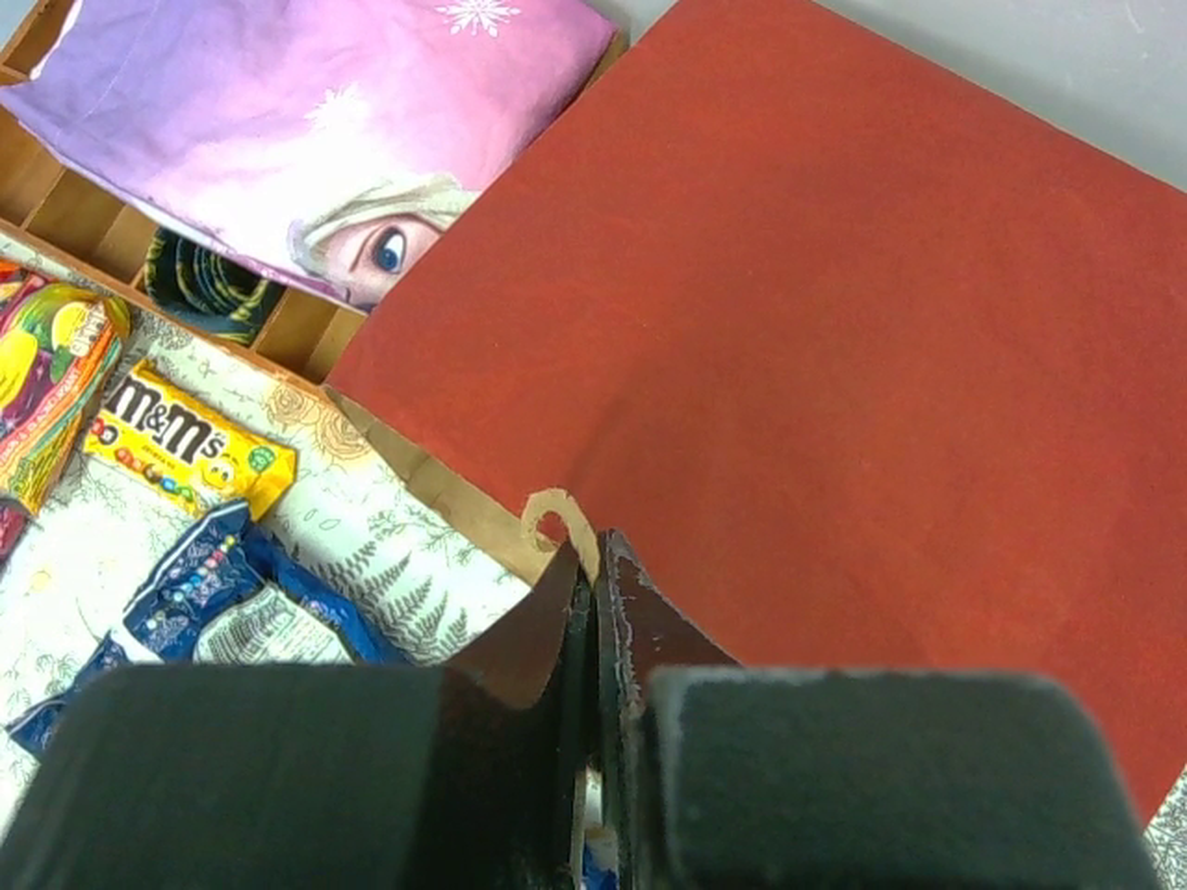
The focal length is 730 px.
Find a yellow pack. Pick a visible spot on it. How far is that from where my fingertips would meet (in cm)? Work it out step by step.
Where the fingertips would meet: pixel (596, 544), depth ~ 14.9 cm
Yellow pack: pixel (154, 431), depth ~ 40.8 cm
Ahead = object depth - fingertip depth = 40.8 - 14.9 = 25.9 cm
Right of the fingertips ~ -25.2 cm
Down from the fingertips ~ -3.1 cm
Straight-line distance = sqrt(ahead**2 + right**2 + down**2) = sqrt(25.9**2 + (-25.2)**2 + (-3.1)**2) = 36.3 cm
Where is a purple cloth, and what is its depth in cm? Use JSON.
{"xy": [236, 119], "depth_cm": 36.9}
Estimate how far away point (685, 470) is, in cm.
22.9
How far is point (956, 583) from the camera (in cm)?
22.6
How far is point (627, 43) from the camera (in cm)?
40.3
